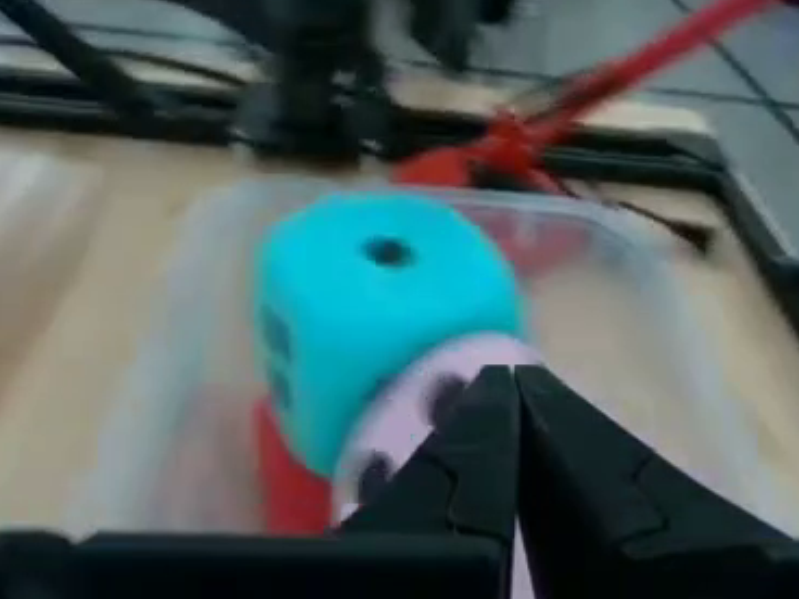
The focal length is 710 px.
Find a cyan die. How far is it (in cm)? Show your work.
Location: (385, 278)
Endpoints: (266, 377), (473, 224)
Apparent size = √((473 - 266)² + (377 - 224)²) = 257 px
Actual size ≈ 9.1 cm
Distance from the camera = focal length · actual size / apparent size = 710 · 9.1 / 257 = 25.1 cm
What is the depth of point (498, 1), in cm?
31.4
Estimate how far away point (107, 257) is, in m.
0.472
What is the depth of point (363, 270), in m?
0.237
